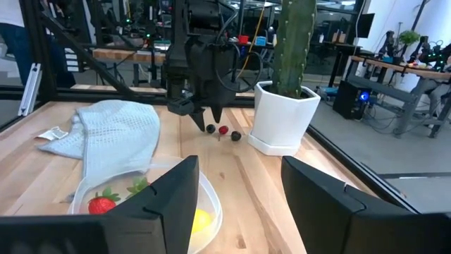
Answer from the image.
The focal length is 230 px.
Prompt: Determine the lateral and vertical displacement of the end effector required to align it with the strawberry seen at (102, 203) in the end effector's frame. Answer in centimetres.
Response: 16.4 centimetres left and 13.7 centimetres down

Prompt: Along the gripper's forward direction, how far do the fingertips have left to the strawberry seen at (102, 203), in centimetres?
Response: 13.7 centimetres

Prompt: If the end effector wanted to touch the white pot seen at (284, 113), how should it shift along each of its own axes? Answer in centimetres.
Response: 10.5 centimetres right, 7.9 centimetres down and 33.0 centimetres forward

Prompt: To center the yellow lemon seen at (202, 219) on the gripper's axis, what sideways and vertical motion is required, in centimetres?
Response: 3.5 centimetres left and 12.9 centimetres down

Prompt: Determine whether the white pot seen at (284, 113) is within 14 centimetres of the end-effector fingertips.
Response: no

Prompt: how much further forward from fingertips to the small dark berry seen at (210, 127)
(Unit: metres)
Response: 0.422 metres

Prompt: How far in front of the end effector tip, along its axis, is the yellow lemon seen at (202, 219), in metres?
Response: 0.103 metres

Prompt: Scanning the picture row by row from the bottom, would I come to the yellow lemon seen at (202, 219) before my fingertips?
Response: yes

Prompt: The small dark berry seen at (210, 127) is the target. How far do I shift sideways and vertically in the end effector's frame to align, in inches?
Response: 1.8 inches left and 5.7 inches down

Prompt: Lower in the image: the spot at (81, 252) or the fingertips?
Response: the spot at (81, 252)

